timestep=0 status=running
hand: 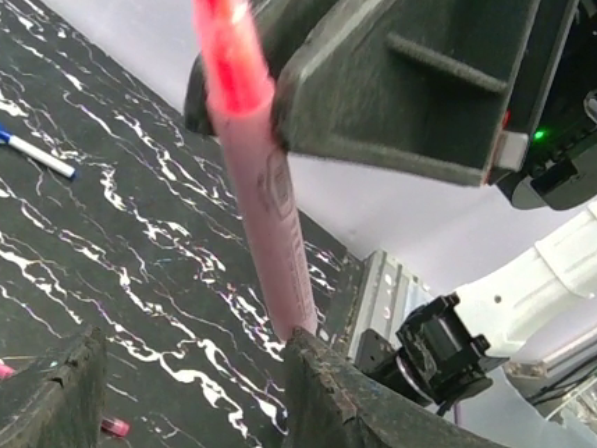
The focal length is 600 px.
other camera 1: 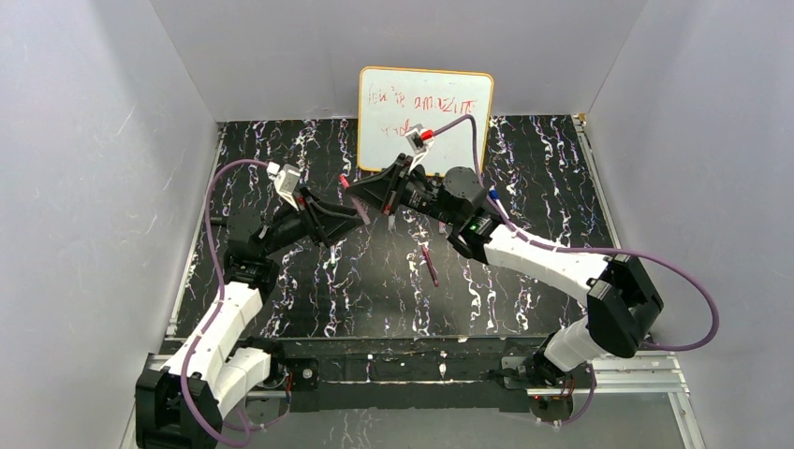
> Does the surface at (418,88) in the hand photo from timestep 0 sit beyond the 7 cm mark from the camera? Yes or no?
yes
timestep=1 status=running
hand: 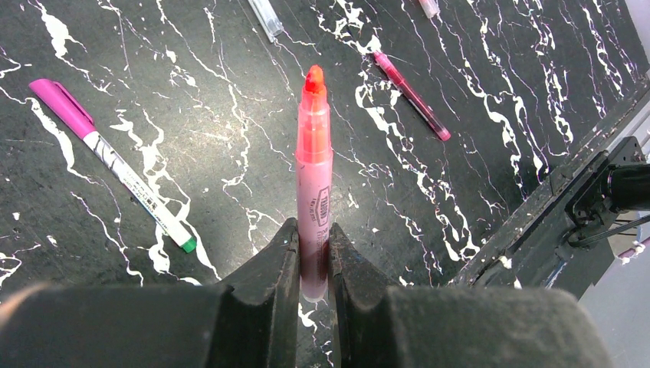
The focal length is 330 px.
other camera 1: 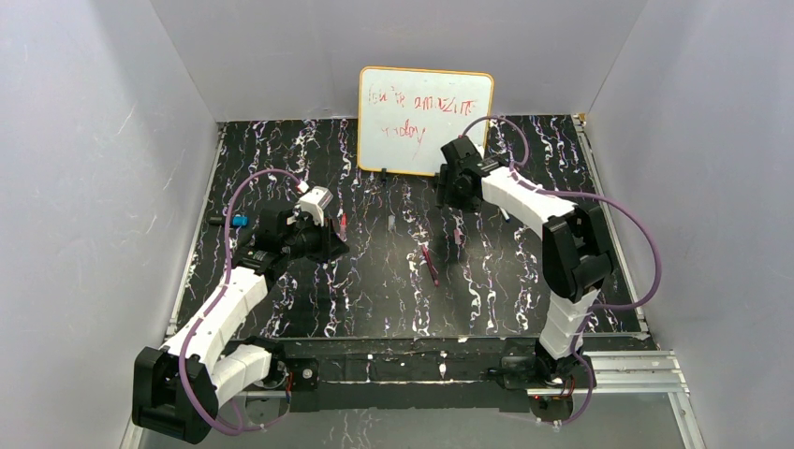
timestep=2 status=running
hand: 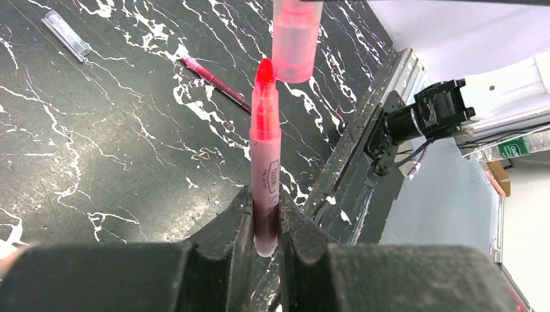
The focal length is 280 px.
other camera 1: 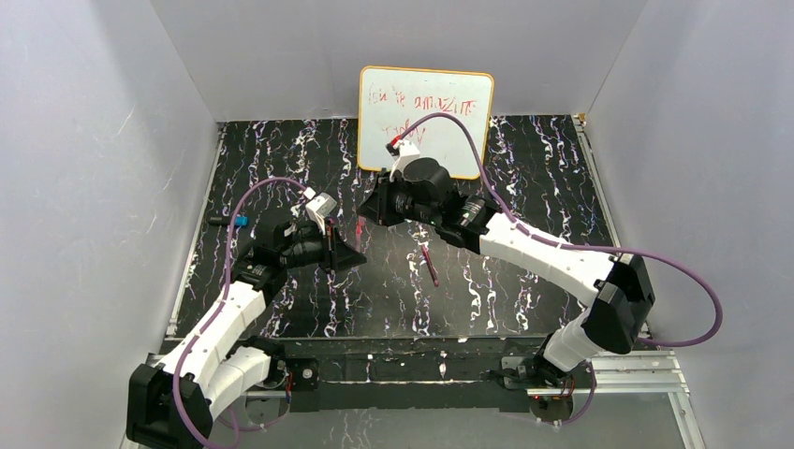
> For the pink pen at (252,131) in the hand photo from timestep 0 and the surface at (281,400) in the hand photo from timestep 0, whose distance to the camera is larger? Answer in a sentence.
Depth comparison of the pink pen at (252,131) in the hand photo from timestep 0 and the surface at (281,400) in the hand photo from timestep 0: the farther is the surface at (281,400) in the hand photo from timestep 0.
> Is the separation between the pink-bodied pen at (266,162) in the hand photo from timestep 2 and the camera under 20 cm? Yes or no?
yes
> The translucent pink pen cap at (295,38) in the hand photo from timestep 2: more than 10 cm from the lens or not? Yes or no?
no
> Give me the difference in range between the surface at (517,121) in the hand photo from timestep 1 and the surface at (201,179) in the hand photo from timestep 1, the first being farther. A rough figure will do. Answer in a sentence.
The depth of the surface at (517,121) in the hand photo from timestep 1 exceeds that of the surface at (201,179) in the hand photo from timestep 1 by 15 cm.
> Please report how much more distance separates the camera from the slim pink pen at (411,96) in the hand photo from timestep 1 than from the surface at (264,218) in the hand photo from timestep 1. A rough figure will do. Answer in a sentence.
The depth of the slim pink pen at (411,96) in the hand photo from timestep 1 exceeds that of the surface at (264,218) in the hand photo from timestep 1 by 6 cm.
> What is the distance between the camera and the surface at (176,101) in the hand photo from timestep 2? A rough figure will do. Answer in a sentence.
The depth of the surface at (176,101) in the hand photo from timestep 2 is 30 cm.
